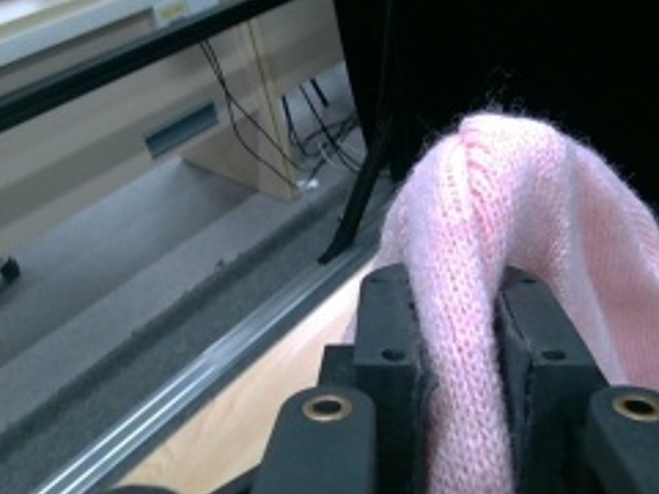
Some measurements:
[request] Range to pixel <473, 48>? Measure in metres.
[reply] 1.579m
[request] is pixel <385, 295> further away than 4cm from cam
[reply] yes
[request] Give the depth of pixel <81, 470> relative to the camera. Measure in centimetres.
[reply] 122.8cm
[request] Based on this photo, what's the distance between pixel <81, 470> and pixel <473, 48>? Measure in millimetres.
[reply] 1365mm
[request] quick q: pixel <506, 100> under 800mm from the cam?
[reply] no
